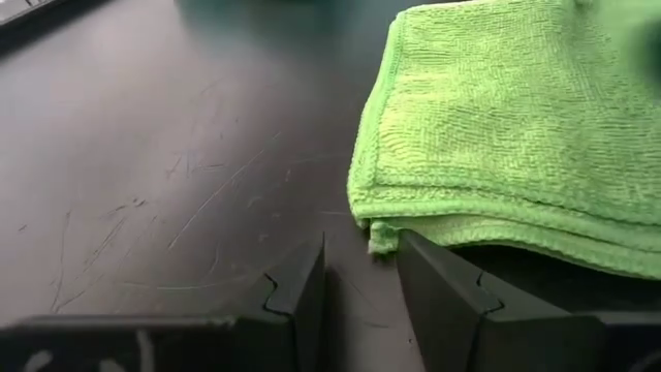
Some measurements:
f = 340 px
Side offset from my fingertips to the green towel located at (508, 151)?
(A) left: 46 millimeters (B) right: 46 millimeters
B
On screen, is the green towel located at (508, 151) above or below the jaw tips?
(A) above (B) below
A
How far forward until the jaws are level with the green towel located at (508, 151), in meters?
0.008 meters.
